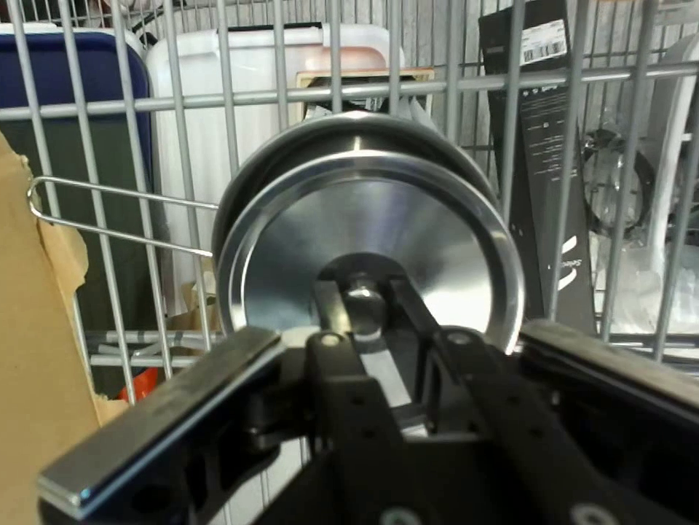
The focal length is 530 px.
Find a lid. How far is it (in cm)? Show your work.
Pixel: (376, 203)
Endpoints: (228, 236), (517, 254)
Size in pixels = √((517 − 228)² + (254 − 236)²) = 290 px
True size ≈ 9.5 cm
Distance from the camera = focal length × true size ÷ size in pixels = 530 × 9.5 ÷ 290 = 17.4 cm
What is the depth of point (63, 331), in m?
0.243
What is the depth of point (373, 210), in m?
0.175
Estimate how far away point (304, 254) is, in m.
0.181
